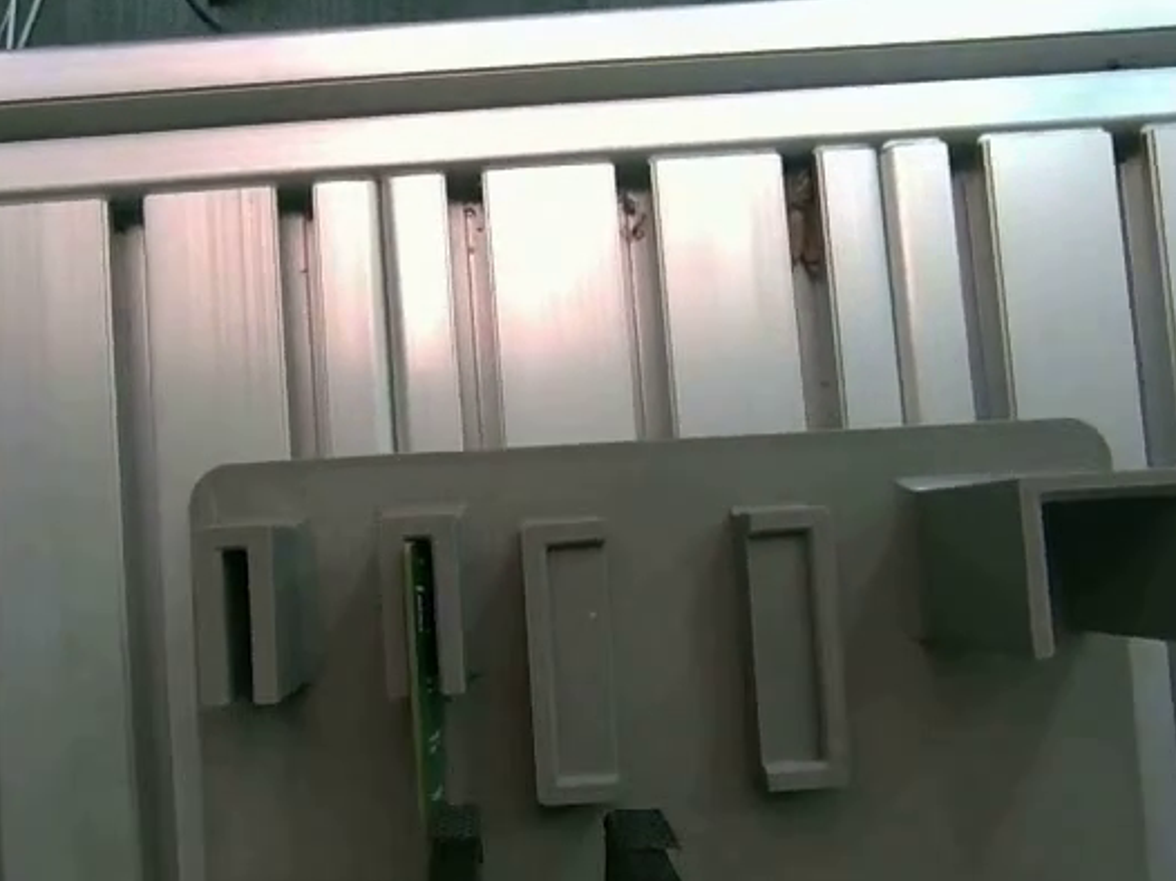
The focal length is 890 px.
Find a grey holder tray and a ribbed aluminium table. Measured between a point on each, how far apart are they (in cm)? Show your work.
Grey holder tray: at (893, 734), depth ~ 19.1 cm
Ribbed aluminium table: at (1, 513), depth ~ 20.1 cm
Gap across the image ~ 20.5 cm
Depth gap = 20.1 - 19.1 = 1.0 cm
Total distance = sqrt(gap across the image**2 + depth gap**2) = sqrt(20.5**2 + 1.0**2) = 20.5 cm
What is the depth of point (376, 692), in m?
0.191
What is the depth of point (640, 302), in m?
0.208
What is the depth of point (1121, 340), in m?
0.205
